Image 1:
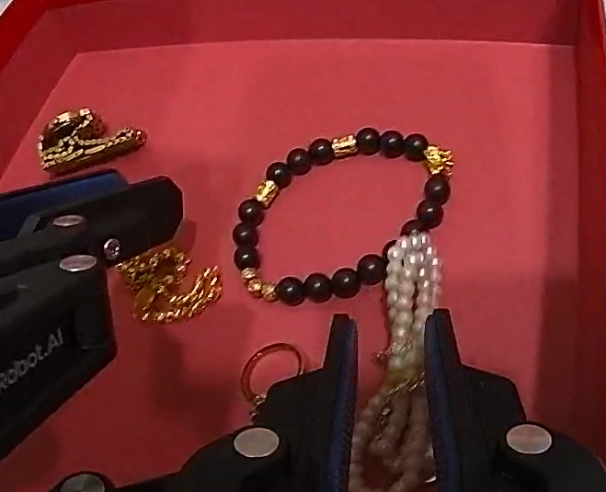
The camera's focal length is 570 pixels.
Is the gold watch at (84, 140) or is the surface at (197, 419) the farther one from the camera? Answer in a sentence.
In terms of distance to the camera, between the gold watch at (84, 140) and the surface at (197, 419) the larger belongs to the gold watch at (84, 140).

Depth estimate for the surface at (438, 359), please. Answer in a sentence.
The camera sees the surface at (438, 359) at a depth of 3.8 in.

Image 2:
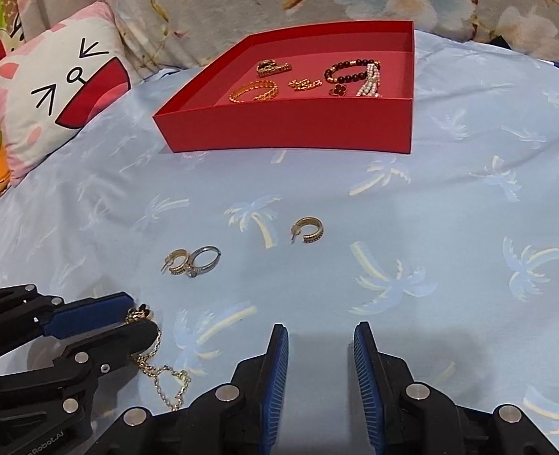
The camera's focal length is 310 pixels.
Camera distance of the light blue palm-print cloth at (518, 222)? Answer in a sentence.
The depth of the light blue palm-print cloth at (518, 222) is 5.9 in.

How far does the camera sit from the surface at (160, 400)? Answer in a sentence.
Along the camera's viewing axis, the surface at (160, 400) is 5.0 in out.

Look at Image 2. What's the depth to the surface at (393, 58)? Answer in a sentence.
The surface at (393, 58) lies at roughly 13.4 in from the camera.

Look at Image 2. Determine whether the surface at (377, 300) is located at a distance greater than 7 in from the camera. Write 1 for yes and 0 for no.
0

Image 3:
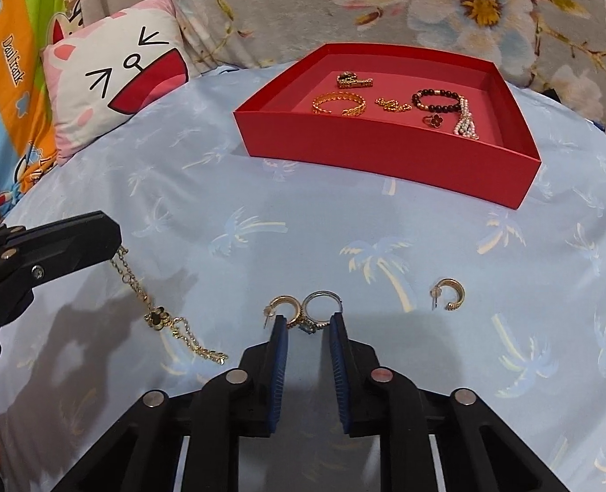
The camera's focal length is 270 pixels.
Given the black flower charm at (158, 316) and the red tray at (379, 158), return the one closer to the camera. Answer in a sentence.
Of the black flower charm at (158, 316) and the red tray at (379, 158), the lower depth value goes to the black flower charm.

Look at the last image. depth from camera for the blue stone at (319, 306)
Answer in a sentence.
The distance between the lens and the blue stone at (319, 306) is 5.3 in.

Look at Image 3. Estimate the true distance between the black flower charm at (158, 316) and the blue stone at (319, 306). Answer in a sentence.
The distance separating the black flower charm at (158, 316) and the blue stone at (319, 306) is roughly 3.7 in.

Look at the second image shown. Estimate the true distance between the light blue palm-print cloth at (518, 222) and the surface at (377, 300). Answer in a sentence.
As the crow flies, the light blue palm-print cloth at (518, 222) to the surface at (377, 300) is 4.3 in.

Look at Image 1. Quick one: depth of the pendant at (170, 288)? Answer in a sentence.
The distance from the camera to the pendant at (170, 288) is 7.0 in.

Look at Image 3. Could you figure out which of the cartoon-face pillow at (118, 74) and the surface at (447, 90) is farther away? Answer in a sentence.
Of the cartoon-face pillow at (118, 74) and the surface at (447, 90), the one farther from the camera is the cartoon-face pillow at (118, 74).

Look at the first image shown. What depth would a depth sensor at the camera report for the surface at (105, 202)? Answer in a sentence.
The camera sees the surface at (105, 202) at a depth of 5.3 in.

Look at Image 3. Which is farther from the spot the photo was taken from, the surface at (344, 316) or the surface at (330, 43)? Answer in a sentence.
Of the pair the surface at (344, 316) and the surface at (330, 43), the one farther out is the surface at (330, 43).

